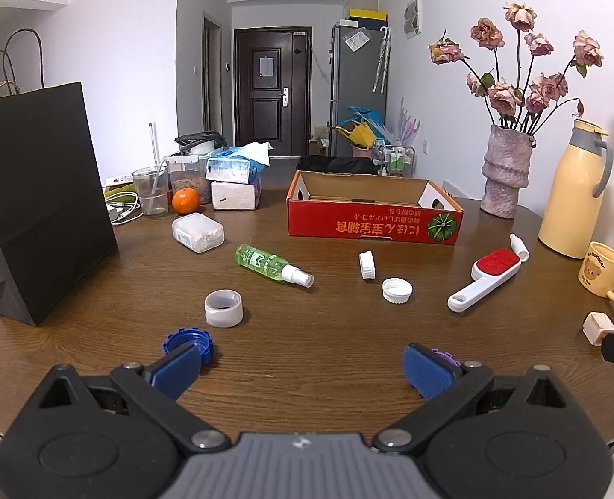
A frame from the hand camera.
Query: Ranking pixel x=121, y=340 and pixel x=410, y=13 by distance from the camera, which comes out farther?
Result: Pixel x=410, y=13 is the farther one.
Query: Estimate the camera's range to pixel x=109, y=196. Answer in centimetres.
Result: Its depth is about 72.7 cm.
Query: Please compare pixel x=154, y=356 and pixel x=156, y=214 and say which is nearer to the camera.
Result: Pixel x=154, y=356 is closer.
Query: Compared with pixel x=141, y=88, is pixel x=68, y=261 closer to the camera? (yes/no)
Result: Yes.
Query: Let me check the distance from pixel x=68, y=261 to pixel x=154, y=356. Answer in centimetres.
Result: ~25.3 cm
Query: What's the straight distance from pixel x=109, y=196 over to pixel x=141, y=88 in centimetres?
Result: It's about 240.6 cm.
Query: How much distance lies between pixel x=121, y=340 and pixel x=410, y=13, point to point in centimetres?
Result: Looks like 276.3 cm.
